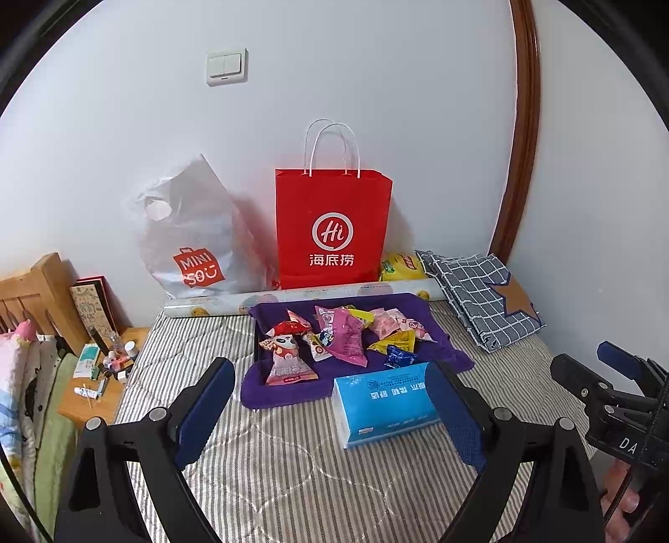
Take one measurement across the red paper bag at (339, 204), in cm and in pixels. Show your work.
True span ~ 22.6 cm
Edges: (276, 206), (390, 203)
Apparent span = sqrt((390 - 276)**2 + (206 - 203)**2) = 114 px
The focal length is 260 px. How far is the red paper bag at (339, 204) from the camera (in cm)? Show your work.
Distance from the camera = focal length * true span / apparent span = 260 * 22.6 / 114 = 51.5 cm
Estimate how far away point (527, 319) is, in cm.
49.1
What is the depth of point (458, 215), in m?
0.659
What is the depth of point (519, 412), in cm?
31.5
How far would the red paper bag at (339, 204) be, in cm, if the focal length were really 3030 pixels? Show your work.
Distance from the camera = focal length * true span / apparent span = 3030 * 22.6 / 114 = 600.7 cm
